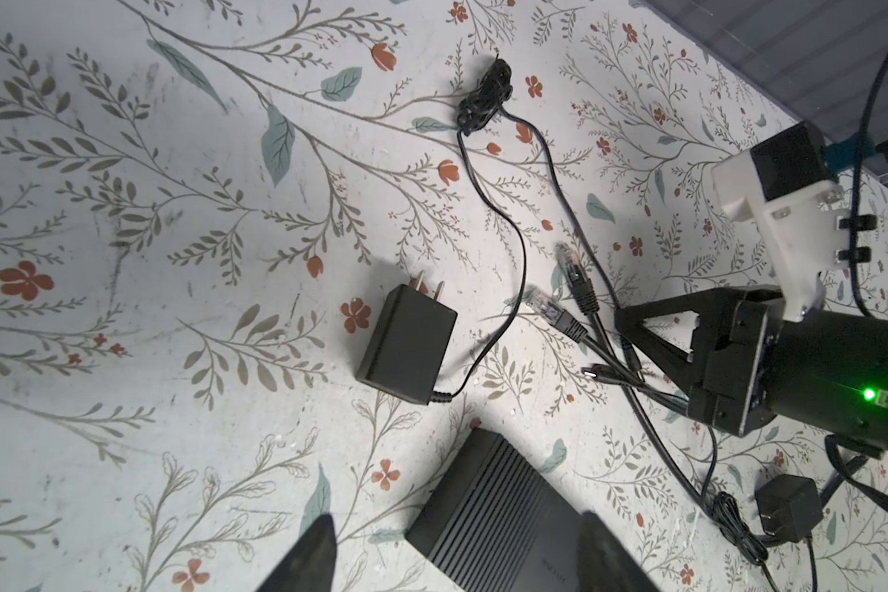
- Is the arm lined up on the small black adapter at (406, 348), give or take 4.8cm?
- yes
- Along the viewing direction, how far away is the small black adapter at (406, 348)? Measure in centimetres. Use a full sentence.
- From the lens, the small black adapter at (406, 348) is about 19.0cm away.
